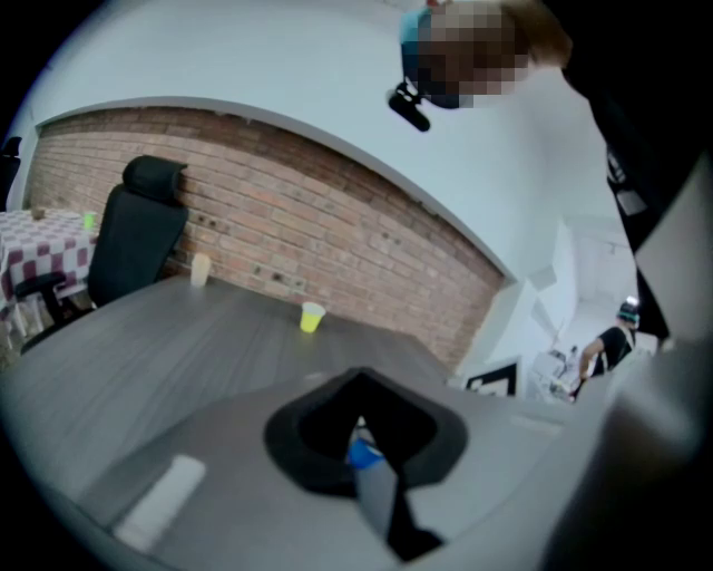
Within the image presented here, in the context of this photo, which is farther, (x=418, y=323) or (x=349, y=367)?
(x=418, y=323)

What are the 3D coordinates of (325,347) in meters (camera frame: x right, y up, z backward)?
(-0.091, -0.187, -0.476)

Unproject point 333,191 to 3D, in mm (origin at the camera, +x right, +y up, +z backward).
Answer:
(-92, 371, -617)

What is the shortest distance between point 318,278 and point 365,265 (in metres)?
0.214

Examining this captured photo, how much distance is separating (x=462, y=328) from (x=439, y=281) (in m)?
0.476

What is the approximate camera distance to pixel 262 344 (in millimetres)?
367

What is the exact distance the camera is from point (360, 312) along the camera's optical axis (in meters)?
0.786

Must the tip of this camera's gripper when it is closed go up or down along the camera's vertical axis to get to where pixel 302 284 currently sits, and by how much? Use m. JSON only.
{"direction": "up", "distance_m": 0.051}

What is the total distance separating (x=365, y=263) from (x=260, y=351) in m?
0.532

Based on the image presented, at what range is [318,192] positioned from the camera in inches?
23.70

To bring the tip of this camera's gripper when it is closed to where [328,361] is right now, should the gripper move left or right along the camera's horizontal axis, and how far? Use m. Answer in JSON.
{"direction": "left", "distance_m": 0.083}

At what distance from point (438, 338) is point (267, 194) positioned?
1197 millimetres

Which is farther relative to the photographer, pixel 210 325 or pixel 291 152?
pixel 291 152

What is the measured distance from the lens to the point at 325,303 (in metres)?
0.725

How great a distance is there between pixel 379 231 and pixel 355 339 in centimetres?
46.1

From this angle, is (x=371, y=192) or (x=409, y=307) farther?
(x=409, y=307)

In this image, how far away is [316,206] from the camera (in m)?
0.616

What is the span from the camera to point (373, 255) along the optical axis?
2.409 feet

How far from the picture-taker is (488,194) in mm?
684

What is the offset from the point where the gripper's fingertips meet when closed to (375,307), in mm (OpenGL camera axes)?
(85, -57, -693)

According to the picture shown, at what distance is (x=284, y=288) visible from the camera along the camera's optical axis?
65.8 centimetres

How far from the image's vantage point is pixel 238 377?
0.817ft

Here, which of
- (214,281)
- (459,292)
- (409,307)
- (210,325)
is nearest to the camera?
(210,325)

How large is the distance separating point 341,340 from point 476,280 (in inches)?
38.19

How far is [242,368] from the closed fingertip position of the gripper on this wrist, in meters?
0.303

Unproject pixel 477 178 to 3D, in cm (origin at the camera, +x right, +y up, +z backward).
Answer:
(59.2, 51.8, -64.2)

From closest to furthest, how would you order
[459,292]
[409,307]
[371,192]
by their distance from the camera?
[371,192] < [409,307] < [459,292]
